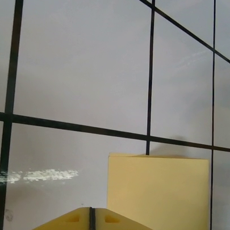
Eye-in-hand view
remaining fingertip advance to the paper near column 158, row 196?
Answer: 2.2 inches
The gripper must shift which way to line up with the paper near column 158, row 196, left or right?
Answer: Right
